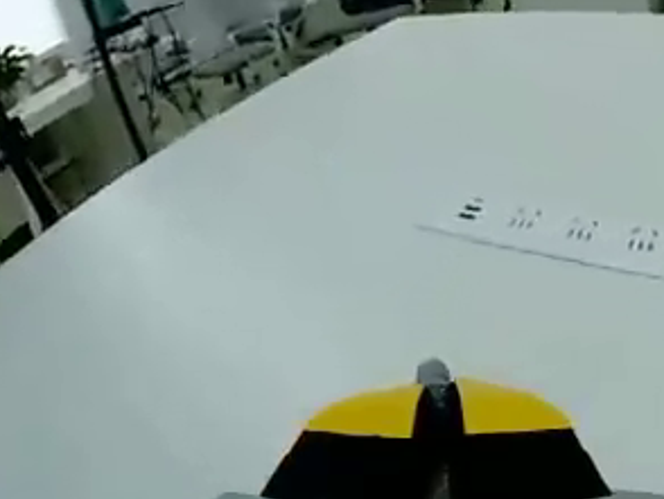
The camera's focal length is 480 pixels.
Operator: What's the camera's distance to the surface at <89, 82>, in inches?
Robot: 70.2 inches.
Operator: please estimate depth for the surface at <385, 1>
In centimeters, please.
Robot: 224.1 centimeters.
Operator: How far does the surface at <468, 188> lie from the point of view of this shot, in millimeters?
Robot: 362 millimeters.
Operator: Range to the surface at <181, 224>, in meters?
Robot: 0.457 meters.
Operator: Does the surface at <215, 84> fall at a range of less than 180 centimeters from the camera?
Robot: No.
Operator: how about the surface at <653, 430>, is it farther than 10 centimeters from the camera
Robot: Yes.
